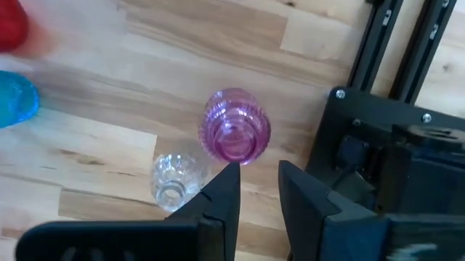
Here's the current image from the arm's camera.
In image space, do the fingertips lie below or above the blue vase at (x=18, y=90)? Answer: Below.
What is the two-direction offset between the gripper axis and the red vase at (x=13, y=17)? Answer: Left by 23.3 centimeters / up by 8.0 centimeters.
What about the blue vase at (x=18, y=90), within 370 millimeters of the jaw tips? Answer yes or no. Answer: Yes.
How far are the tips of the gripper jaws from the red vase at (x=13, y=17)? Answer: Approx. 29.5 centimeters.
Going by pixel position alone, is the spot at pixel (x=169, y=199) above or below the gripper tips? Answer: Below.
